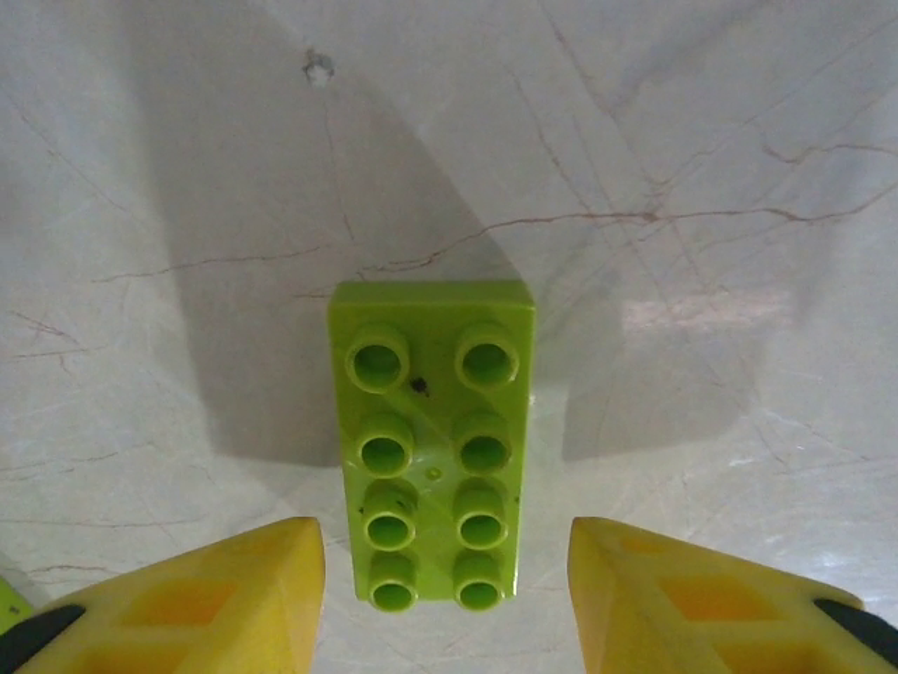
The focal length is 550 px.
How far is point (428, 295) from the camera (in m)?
0.085
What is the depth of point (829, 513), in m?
0.112
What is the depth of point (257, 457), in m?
0.105
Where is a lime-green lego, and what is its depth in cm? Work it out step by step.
Pixel: (431, 357)
Edges: (341, 445), (524, 445)
Size in the image = 524 - 341 = 183 px
Physical size: about 3.0 cm
Depth = focal length * physical size / size in the image = 550 * 3.0 / 183 = 9.0 cm
